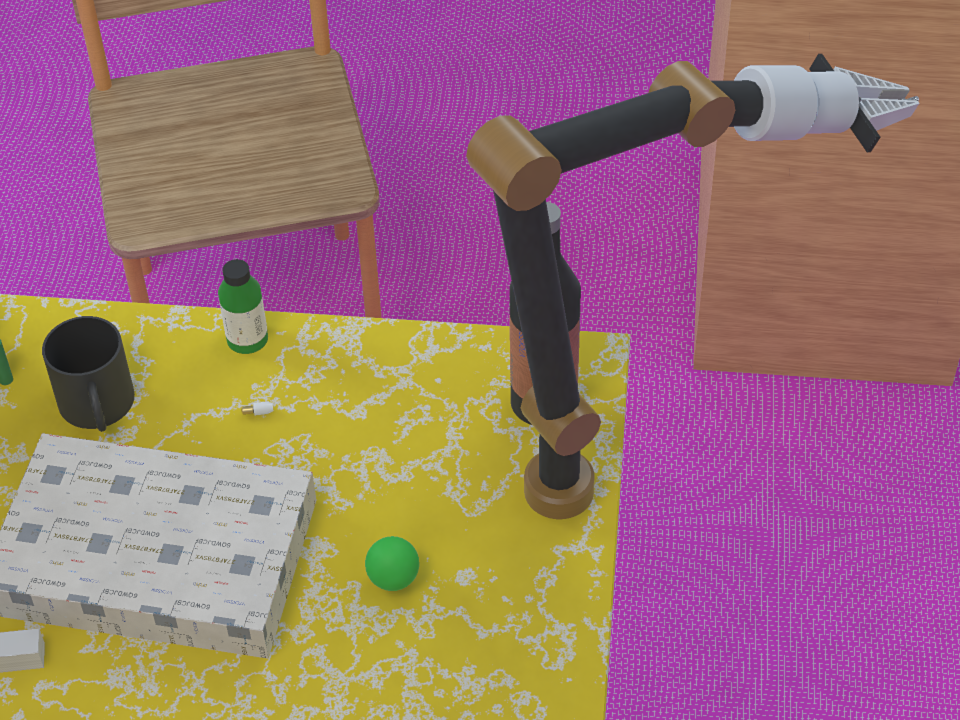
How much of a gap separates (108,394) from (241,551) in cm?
27.2

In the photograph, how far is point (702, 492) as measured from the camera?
323.6cm

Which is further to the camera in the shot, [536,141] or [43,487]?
[43,487]

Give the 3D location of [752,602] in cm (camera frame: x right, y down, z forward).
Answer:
(44.3, 39.4, 309.0)

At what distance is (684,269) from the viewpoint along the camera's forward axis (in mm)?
3574

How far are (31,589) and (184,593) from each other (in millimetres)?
157

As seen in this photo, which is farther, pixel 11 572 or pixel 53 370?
pixel 53 370

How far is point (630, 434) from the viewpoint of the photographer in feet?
10.894

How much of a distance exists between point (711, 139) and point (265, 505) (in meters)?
0.605

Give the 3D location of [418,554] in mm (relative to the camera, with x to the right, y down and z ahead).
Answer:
(-65, 207, 2020)

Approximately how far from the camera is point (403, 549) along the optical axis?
6.429 ft

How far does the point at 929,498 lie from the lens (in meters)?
3.219

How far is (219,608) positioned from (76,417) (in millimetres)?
338

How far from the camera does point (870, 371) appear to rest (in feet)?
11.039

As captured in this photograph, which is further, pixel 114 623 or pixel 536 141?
pixel 114 623

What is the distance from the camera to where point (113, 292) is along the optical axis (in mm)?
3563

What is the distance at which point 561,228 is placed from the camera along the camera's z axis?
11.976ft
